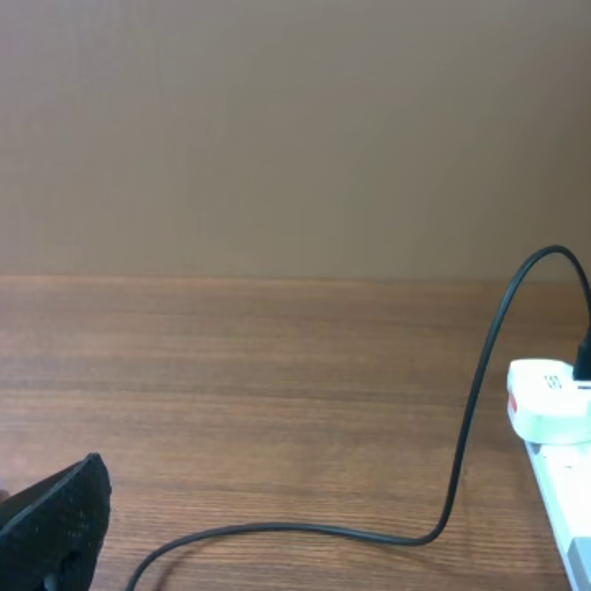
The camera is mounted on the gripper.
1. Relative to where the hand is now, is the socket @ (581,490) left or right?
The socket @ (581,490)? right.
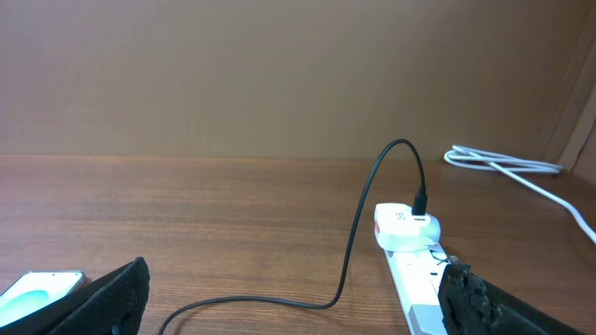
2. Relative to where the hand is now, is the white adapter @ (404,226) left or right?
The white adapter @ (404,226)? right.
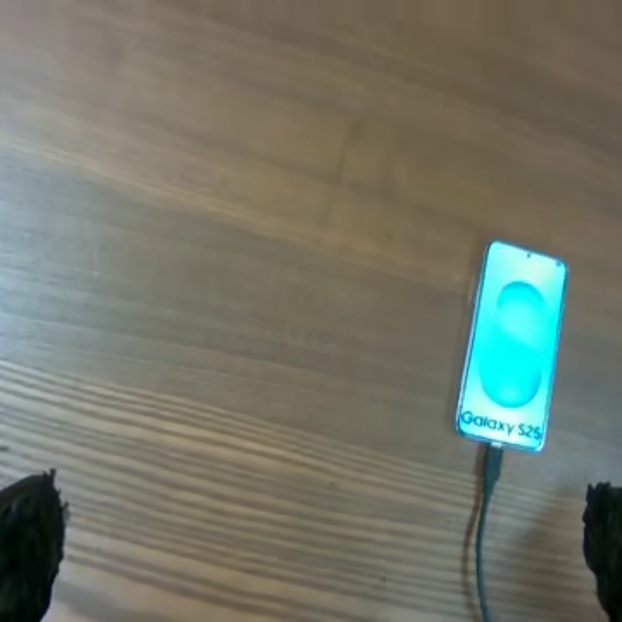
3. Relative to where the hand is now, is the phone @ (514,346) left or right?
The phone @ (514,346)? right.
